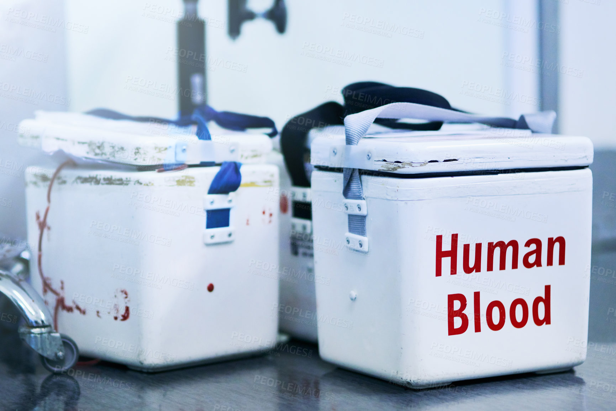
Does the white cooler box near (454, 254) measure less than 50 cm from side to side? Answer yes or no.
=> yes
Does the black carrying strap near (352, 106) measure less than 2 cm from side to side? Answer yes or no.
=> no
Does the white plastic buckle near (220, 230) measure less than 6.8 cm from side to side? Answer yes or no.
=> yes
how long is the thing, the white plastic buckle near (220, 230)
Report lengths in centimeters. Reply in plain English.
=> I'd say 6.0 cm.
